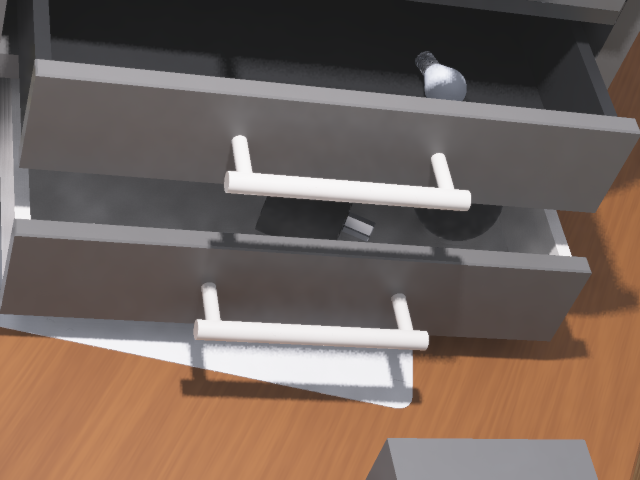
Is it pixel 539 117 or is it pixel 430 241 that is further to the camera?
pixel 430 241

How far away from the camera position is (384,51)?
91.4cm

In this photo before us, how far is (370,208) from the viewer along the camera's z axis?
946mm

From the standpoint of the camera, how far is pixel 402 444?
78.5 cm

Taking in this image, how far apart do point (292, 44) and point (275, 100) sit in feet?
0.46

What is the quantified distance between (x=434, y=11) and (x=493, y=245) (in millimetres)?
152

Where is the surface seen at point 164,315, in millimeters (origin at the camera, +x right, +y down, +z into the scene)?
(-86, 42, 838)

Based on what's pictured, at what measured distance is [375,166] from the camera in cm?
81.1

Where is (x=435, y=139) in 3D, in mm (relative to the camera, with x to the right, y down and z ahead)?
(61, -53, 802)

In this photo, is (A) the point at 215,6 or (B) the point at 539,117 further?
(A) the point at 215,6

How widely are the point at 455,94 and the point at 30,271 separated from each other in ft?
0.86

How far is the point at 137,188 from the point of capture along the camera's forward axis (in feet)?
2.96

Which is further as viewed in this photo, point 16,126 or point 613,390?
point 613,390

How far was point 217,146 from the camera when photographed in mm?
782

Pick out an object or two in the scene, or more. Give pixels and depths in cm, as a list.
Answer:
- bulb (440, 79): 87.5 cm

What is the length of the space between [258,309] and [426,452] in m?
0.13

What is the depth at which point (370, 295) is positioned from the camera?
852 millimetres

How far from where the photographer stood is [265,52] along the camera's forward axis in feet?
2.90
